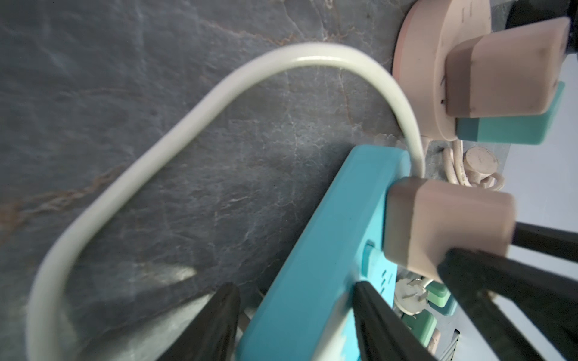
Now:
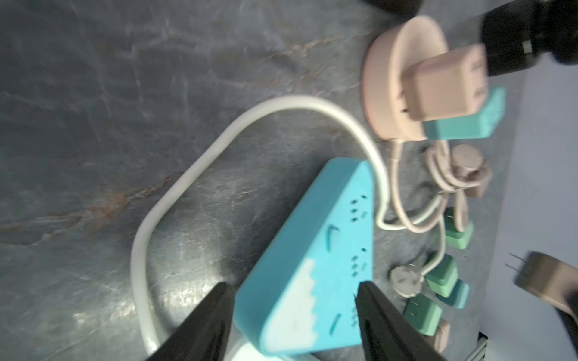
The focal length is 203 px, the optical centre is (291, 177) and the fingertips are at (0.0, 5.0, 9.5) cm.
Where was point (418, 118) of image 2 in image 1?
[457, 114]
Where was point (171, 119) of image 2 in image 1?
[112, 75]
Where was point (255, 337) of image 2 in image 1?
out of view
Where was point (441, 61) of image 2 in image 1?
[514, 37]
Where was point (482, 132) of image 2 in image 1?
[543, 137]
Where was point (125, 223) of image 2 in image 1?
[20, 255]
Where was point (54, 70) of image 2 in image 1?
out of view
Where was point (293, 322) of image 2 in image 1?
out of view
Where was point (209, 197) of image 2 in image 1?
[181, 207]
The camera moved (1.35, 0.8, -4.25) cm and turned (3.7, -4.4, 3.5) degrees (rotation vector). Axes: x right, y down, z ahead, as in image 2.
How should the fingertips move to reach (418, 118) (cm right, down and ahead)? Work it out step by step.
In image 1: (457, 114)
Lens distortion: small
Corrected for the turn = (457, 114) rotated by (-3.7, 4.4, -3.5) degrees = (477, 113)
Shift in x = 477 - 418 = 59 px
Pixels from centre = 477 - 291 = 186 px
Depth = (focal length * move right - pixels from centre * move ahead) / shift = (203 * 1.35 - 186 * (-4.25)) / 59 = (274.05 - (-790.5)) / 59 = 1064.55 / 59 = 18.0 cm
Right of the camera ≈ 11.3 cm
Down from the camera ≈ -4.9 cm
From the fingertips = (right, down, depth) - fingertips = (11.3, -4.9, 18.0) - (0.0, 5.0, 9.5) = (11.3, -9.9, 8.5) cm
Is that point where the fingertips would close? no
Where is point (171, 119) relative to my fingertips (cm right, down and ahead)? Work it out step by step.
In image 1: (112, 75)
Lens distortion: small
Corrected for the turn = (112, 75) rotated by (-3.7, 4.4, -3.5) degrees = (137, 106)
Shift in x = 137 - 171 = -34 px
Pixels from centre = 137 - 291 = -154 px
Depth = (focal length * move right - pixels from centre * move ahead) / shift = (203 * 1.35 - (-154) * (-4.25)) / (-34) = (274.05 - 654.5) / (-34) = -380.45 / (-34) = 11.2 cm
Right of the camera ≈ -6.6 cm
Down from the camera ≈ -3.0 cm
From the fingertips = (right, down, depth) - fingertips = (-6.6, -3.0, 11.2) - (0.0, 5.0, 9.5) = (-6.6, -8.0, 1.7) cm
Is that point where the fingertips would close? no
